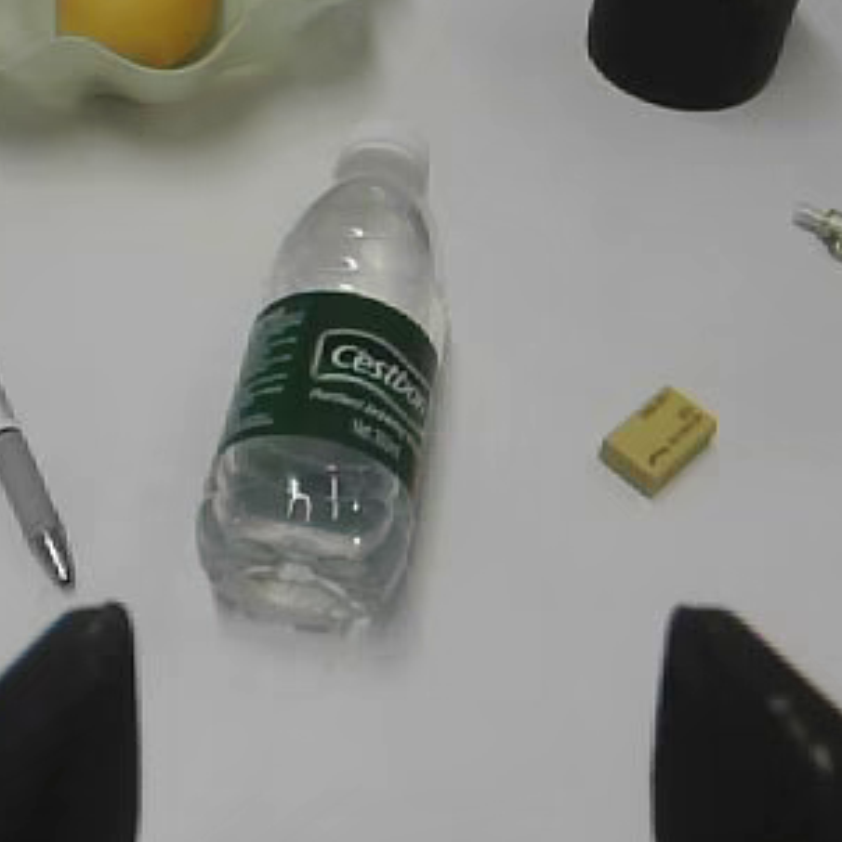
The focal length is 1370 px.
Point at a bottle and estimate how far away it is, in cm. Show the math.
Position in the image: (310, 506)
Endpoints: (245, 358), (429, 389)
Size in the image = sqrt((429 - 245)**2 + (389 - 358)**2) = 187 px
Real size ~ 5.3 cm
Depth = focal length * real size / size in the image = 1370 * 5.3 / 187 = 38.8 cm
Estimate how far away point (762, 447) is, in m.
0.436
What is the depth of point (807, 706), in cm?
9.8
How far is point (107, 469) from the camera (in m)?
0.421
